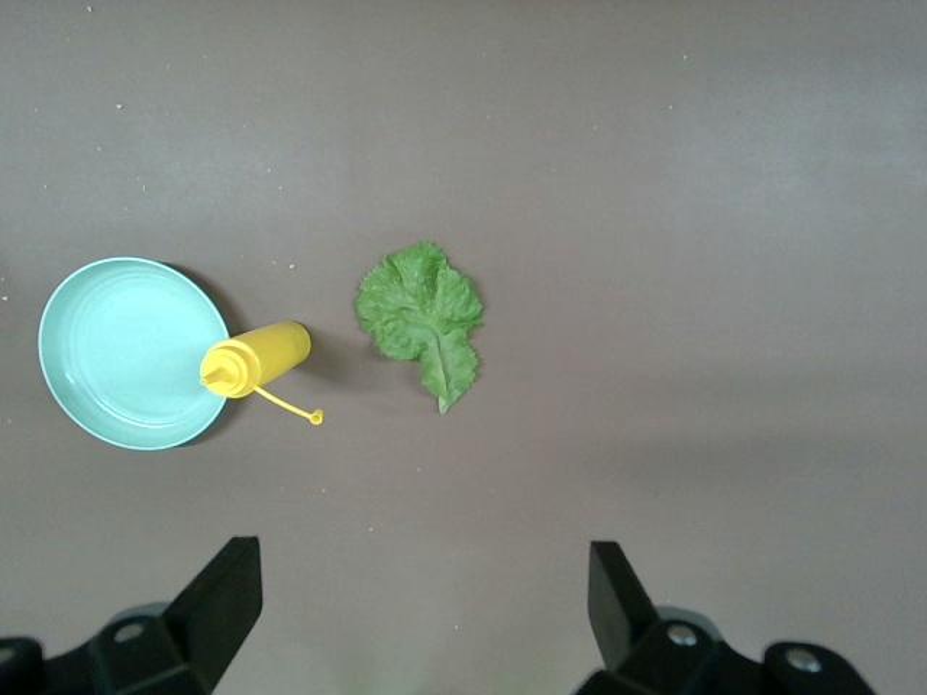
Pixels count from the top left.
(1) Does the crinkled green lettuce leaf at column 423, row 320 fit in 30cm of space side to side?
Solution: yes
(2) closer one? the crinkled green lettuce leaf at column 423, row 320 / the yellow squeeze bottle at column 258, row 358
Tell me briefly.
Solution: That would be the yellow squeeze bottle.
(3) In this picture, how far from the camera is the mint-green plate at column 123, row 352? Tell me briefly.
Solution: I'd estimate 58.0cm.
